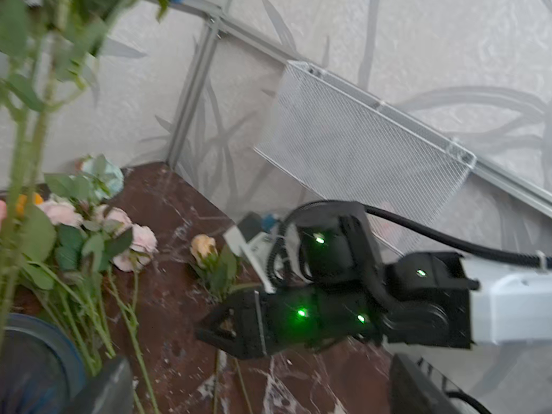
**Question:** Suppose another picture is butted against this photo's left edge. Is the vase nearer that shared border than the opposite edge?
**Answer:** Yes

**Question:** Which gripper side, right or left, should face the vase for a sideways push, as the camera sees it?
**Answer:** Left

